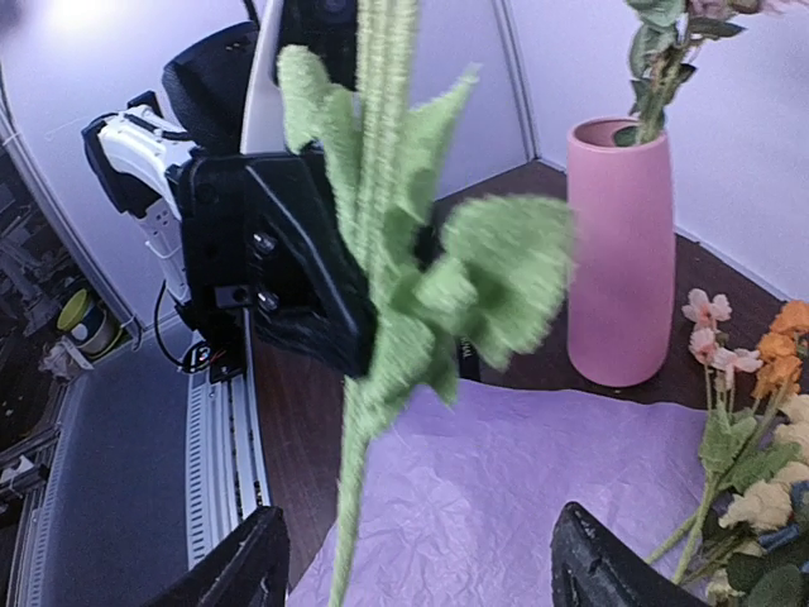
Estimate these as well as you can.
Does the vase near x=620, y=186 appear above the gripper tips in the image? Yes
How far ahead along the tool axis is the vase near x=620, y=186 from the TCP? 24.5 centimeters
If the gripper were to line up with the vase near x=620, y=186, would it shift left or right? Right
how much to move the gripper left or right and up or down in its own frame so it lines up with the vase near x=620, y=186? 15.9 centimeters right / 4.9 centimeters up
